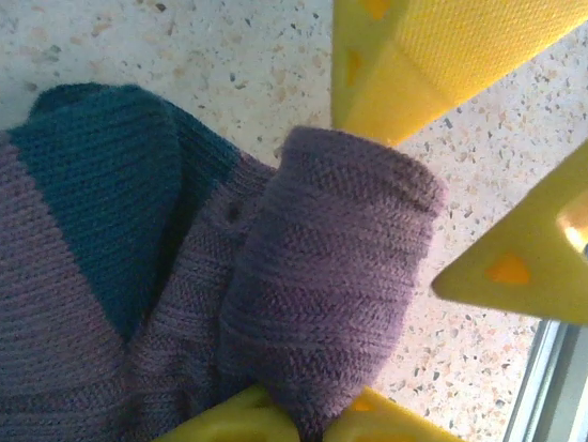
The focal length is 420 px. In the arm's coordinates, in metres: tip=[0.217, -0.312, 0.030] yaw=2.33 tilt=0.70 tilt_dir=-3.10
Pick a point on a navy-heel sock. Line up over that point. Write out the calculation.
Navy-heel sock: at (326, 289)
Where the gripper would land: (272, 386)
Gap right in the image ≈ -0.009 m, after correcting for the viewing angle (in raw pixels, the point is right of the landing spot)
Gap up in the image ≈ 0.028 m
Image right, in the arm's axes = (cos(yaw), sin(yaw)) = (cos(2.33), sin(2.33)) = (-0.688, 0.725)
Image up, in the arm's axes = (-sin(yaw), cos(yaw)) = (-0.725, -0.688)
Move = gap right × image right + gap up × image up = -0.009 × (-0.688, 0.725) + 0.028 × (-0.725, -0.688) = (-0.014, -0.026) m
New position = tip + move = (0.217, -0.312) + (-0.014, -0.026) = (0.203, -0.338) m
Length of the move = √((-0.014)² + (-0.026)²) = 0.030 m
Lined up to begin with (within 0.02 m)? 0.030 ≥ 0.02, so no
